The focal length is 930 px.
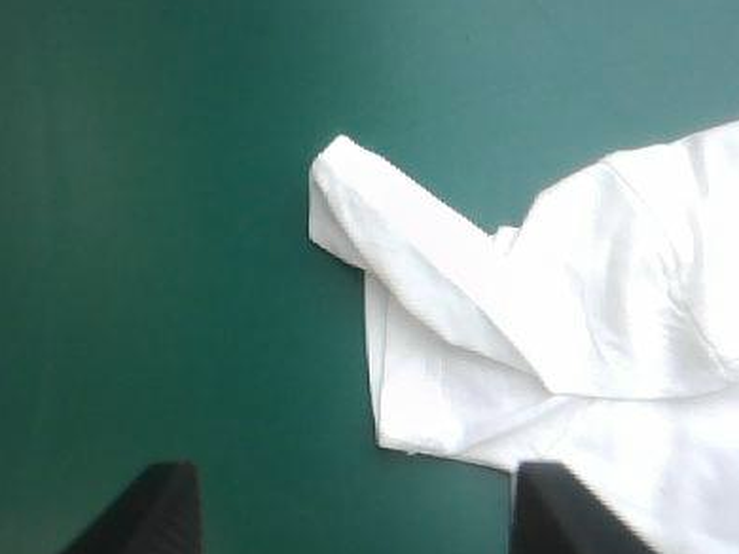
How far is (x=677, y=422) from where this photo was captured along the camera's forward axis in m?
0.355

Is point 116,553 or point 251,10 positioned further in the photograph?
point 251,10

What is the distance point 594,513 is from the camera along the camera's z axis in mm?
101

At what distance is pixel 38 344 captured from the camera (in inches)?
15.61

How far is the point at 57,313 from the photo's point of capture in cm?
40.0

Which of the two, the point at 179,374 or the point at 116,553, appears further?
the point at 179,374

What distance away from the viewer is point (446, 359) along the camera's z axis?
0.375 metres

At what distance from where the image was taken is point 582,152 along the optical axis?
0.397 m

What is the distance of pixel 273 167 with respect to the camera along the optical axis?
41.0 centimetres

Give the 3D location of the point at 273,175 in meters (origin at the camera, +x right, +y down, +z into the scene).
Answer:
(-0.042, -0.044, 0.409)

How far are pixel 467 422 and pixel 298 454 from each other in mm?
68

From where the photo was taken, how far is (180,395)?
1.256 feet

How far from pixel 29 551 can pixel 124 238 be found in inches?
5.27

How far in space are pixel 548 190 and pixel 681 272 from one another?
0.203 ft

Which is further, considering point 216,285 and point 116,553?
point 216,285

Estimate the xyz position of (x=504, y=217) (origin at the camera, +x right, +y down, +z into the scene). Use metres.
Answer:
(0.056, -0.025, 0.392)

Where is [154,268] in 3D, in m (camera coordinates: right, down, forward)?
(-0.093, -0.004, 0.401)

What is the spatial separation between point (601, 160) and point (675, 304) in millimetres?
67

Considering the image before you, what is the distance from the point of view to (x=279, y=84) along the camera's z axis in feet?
1.387

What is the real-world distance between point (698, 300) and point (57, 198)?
0.274 meters

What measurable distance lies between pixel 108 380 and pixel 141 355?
0.054 ft
